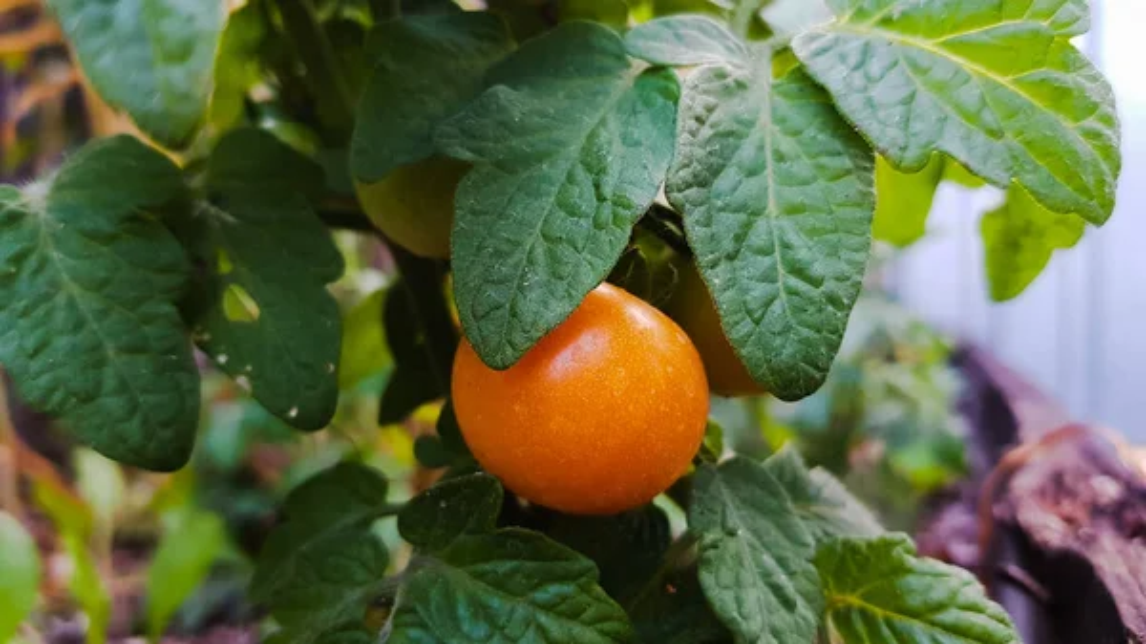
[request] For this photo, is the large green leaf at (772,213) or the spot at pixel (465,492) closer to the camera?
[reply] the large green leaf at (772,213)
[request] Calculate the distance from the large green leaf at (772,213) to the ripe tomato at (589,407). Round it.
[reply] 0.04 m
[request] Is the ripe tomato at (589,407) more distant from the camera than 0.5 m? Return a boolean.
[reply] false
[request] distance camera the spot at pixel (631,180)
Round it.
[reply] 0.22 m
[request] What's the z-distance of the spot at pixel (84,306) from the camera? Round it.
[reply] 0.24 m
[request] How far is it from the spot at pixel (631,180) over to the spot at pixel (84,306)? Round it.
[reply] 0.09 m
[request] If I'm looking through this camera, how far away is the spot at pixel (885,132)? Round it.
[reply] 0.21 m
